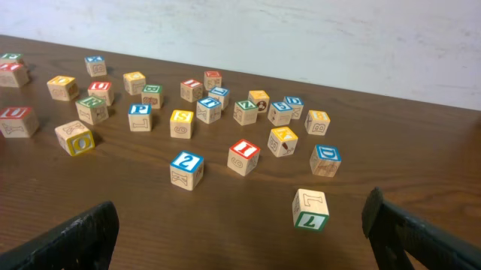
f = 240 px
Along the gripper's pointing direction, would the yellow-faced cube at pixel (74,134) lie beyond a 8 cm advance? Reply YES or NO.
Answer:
YES
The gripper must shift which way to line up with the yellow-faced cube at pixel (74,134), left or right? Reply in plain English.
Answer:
Relative to the end effector, the yellow-faced cube at pixel (74,134) falls on the left.
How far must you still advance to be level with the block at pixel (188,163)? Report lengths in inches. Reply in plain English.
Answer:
The gripper's remaining advance to be level with the block at pixel (188,163) is 6.6 in.
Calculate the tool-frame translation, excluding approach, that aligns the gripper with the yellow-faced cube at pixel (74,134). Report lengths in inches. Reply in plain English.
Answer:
The alignment correction needed for the yellow-faced cube at pixel (74,134) in the end effector's frame is 7.9 in left and 2.0 in down.
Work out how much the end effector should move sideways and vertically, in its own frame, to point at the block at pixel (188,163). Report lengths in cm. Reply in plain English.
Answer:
The alignment correction needed for the block at pixel (188,163) in the tool frame is 5.8 cm left and 7.6 cm down.
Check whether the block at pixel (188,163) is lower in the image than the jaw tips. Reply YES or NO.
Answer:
NO.
